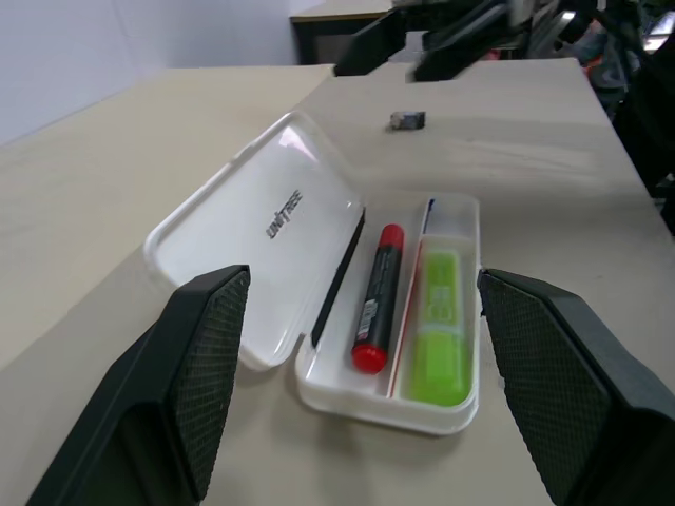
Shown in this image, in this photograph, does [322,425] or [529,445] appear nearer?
[529,445]

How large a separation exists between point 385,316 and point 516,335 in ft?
0.496

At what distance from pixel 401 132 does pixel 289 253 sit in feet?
0.952

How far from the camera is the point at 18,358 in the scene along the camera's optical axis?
25.2 centimetres

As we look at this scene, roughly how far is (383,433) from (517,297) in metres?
0.131

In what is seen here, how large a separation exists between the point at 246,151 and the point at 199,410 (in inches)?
7.75

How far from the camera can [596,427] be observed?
0.196 ft

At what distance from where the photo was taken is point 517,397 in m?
0.083

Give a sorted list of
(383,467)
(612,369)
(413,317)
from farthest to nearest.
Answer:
(413,317), (383,467), (612,369)

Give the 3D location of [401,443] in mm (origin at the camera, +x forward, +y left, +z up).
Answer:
(186, -29, -84)

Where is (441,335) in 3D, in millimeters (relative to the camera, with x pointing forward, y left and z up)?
(223, -56, -43)

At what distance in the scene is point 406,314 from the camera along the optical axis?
0.241m

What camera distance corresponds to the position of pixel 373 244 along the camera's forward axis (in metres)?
0.307

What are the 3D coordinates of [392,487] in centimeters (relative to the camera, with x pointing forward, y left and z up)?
(17.0, -2.3, -9.5)

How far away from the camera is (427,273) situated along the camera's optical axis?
0.870ft

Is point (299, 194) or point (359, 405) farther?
point (299, 194)

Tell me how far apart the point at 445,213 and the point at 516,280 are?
246 mm

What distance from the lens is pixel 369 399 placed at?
0.193 m

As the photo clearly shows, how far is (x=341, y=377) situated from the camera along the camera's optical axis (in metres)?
0.216

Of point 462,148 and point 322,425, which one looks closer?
point 322,425

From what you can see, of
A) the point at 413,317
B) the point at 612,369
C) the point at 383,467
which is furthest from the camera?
the point at 413,317

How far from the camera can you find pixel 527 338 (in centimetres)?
7.9
